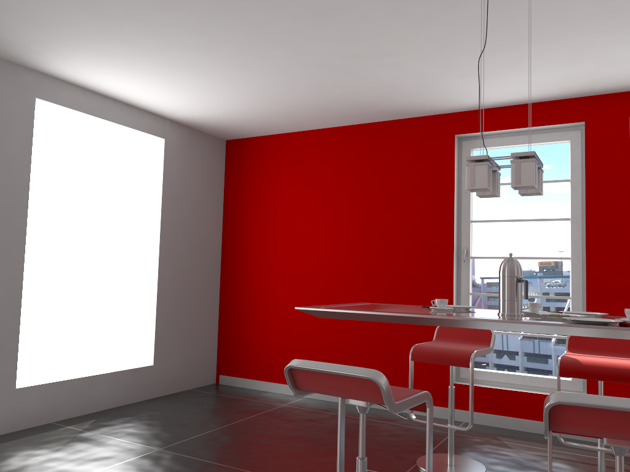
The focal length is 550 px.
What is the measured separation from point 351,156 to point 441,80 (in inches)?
54.1

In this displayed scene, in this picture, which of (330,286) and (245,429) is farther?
(330,286)

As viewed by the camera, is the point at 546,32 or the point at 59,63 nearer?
the point at 546,32

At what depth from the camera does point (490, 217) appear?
182 inches

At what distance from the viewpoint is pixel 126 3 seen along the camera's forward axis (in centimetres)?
296

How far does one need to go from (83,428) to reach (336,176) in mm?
3006

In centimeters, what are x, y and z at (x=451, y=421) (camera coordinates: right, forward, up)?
(85, 339, -115)

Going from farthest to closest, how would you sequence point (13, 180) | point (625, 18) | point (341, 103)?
point (341, 103) > point (13, 180) > point (625, 18)

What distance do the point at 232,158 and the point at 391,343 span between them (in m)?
2.58

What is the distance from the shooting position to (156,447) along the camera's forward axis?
3.58 m

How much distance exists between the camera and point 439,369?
15.1 feet

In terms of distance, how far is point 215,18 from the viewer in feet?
10.2

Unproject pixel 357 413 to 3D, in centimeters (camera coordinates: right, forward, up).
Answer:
(36, 464, -151)

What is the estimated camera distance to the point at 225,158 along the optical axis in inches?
233

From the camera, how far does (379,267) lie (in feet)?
16.2

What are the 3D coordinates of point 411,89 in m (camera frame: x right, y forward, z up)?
(0.74, 4.17, 1.12)

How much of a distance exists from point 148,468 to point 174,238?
2469 millimetres

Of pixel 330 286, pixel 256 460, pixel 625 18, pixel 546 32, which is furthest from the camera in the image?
pixel 330 286

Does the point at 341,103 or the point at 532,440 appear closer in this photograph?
the point at 532,440

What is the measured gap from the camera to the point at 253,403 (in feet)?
16.0

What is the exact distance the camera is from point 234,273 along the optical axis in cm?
574

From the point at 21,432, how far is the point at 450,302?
3396 millimetres

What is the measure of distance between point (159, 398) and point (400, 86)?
3433 mm
